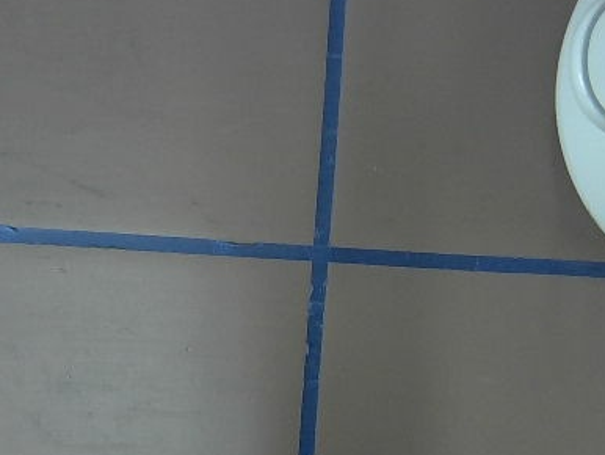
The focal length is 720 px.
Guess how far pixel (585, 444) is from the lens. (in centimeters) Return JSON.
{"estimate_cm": 46.6}
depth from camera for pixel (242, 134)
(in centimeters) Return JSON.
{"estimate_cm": 44.7}
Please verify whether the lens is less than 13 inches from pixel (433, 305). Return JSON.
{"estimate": false}
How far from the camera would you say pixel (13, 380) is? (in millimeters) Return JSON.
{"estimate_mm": 441}
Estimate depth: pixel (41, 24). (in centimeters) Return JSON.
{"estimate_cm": 43.7}
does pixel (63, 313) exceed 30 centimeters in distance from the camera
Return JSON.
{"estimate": true}
